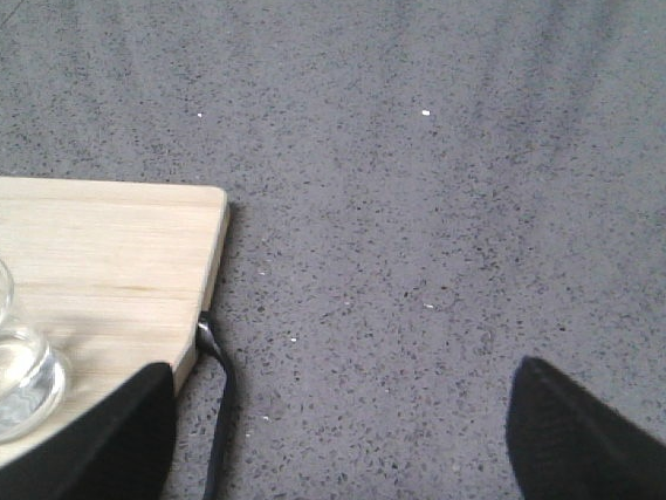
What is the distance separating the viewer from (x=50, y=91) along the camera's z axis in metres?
0.405

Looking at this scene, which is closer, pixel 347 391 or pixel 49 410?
pixel 49 410

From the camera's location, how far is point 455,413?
0.823ft

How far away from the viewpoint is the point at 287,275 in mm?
300

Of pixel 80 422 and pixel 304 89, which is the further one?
pixel 304 89

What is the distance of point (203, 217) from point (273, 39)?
21.6 cm

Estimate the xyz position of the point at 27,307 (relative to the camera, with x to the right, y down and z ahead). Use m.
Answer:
(-0.137, 0.026, 0.265)

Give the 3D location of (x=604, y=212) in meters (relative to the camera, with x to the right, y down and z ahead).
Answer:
(0.159, -0.022, 0.333)

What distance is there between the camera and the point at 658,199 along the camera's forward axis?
0.341m

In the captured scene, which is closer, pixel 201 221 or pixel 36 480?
pixel 36 480

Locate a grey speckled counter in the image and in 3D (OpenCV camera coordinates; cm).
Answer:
[441, 186], at (6.6, -3.8, 34.6)

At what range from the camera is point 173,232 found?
29.6 cm

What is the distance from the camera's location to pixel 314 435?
0.245 m

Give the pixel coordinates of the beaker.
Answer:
[2, 375]

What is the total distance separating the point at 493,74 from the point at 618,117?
3.70 inches

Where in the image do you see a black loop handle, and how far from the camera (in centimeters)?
[219, 435], 23.7 centimeters

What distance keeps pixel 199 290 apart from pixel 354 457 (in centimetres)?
10.3

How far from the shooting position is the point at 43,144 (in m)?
0.367

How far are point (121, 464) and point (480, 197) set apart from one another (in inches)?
11.19

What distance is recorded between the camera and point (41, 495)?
7.2 centimetres
